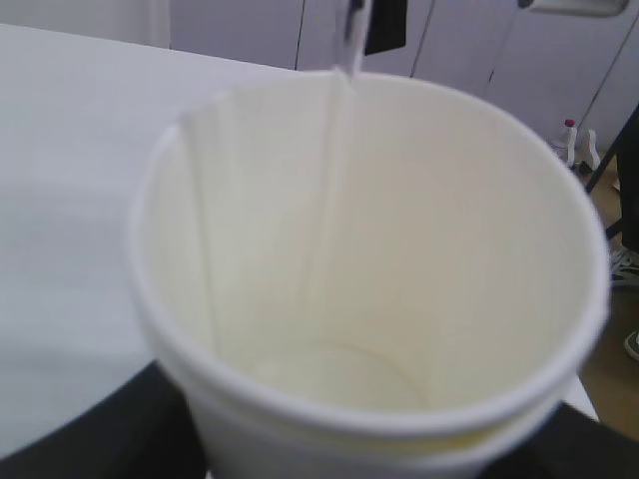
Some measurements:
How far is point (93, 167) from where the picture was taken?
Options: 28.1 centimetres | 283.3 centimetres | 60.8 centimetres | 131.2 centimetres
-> 28.1 centimetres
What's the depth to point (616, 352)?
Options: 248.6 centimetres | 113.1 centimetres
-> 113.1 centimetres
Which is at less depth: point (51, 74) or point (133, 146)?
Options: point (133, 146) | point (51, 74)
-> point (133, 146)
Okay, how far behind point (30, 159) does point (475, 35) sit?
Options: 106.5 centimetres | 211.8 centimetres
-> 106.5 centimetres
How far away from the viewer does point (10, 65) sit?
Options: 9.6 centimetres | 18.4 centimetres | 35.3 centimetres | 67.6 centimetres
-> 35.3 centimetres
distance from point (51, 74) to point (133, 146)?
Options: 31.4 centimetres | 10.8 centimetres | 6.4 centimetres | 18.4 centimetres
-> 10.8 centimetres
